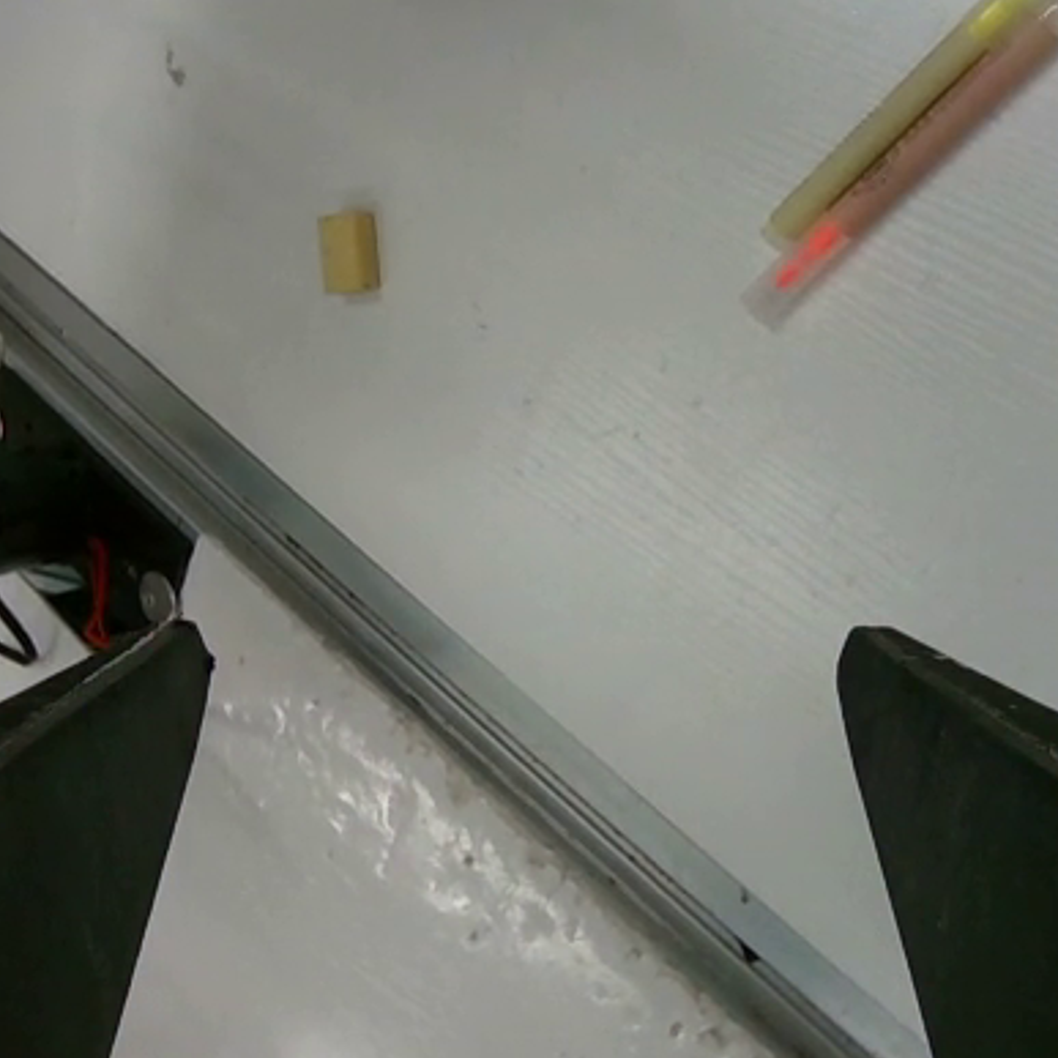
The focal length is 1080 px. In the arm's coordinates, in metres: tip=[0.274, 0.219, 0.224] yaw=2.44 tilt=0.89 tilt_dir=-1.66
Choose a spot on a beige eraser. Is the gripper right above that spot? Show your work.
Beige eraser: at (345, 233)
Spot straight below the gripper: (949, 464)
Offset right in the image ~ -0.239 m
Offset up in the image ~ 0.080 m
Image right, in the arm's axes = (cos(yaw), sin(yaw)) = (cos(2.44), sin(2.44)) = (-0.764, 0.645)
Image up, in the arm's axes = (-sin(yaw), cos(yaw)) = (-0.645, -0.764)
Move = offset right * image right + offset up * image up = -0.239 * (-0.764, 0.645) + 0.080 * (-0.645, -0.764) = (0.131, -0.215) m
Goal = tip + move = (0.274, 0.219) + (0.131, -0.215) = (0.405, 0.004) m
Length of the move = sqrt(0.131**2 + (-0.215)**2) = 0.252 m
Lined up (within 0.02 m)? 0.252 >= 0.02, so no
